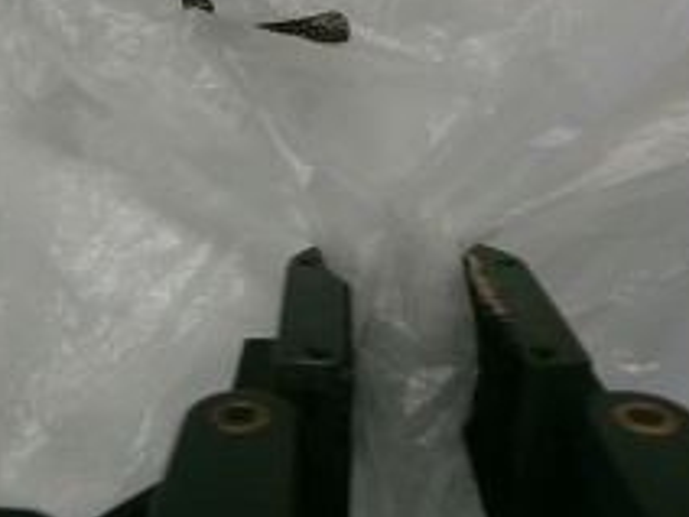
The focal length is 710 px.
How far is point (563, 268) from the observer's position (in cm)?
12.2

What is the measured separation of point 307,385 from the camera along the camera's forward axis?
77mm

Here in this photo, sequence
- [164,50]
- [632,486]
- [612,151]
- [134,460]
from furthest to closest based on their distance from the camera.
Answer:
[164,50] > [612,151] > [134,460] > [632,486]

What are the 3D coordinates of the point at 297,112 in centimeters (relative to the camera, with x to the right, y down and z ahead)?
(-0.9, -2.9, 14.0)

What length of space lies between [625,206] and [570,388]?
6.2cm

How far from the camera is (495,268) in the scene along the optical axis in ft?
0.30

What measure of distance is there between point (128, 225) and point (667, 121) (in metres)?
0.10

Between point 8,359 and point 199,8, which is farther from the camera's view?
point 199,8

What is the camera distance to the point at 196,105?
5.65 inches

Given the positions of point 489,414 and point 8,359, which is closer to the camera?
point 489,414

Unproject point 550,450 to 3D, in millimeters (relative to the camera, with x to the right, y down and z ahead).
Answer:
(21, 19, 72)

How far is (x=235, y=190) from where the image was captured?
0.13m

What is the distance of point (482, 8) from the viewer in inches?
5.89

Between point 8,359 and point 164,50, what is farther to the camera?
point 164,50

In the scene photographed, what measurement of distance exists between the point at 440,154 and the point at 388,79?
24mm

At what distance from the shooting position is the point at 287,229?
0.408 feet

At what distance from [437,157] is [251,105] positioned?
1.55 inches

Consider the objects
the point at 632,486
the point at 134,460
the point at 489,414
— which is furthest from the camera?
the point at 134,460

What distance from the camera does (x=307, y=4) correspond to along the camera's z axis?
6.03 inches

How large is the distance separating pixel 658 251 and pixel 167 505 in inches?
3.86

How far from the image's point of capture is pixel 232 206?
0.424 ft

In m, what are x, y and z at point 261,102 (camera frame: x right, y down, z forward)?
(-0.017, -0.031, 0.141)
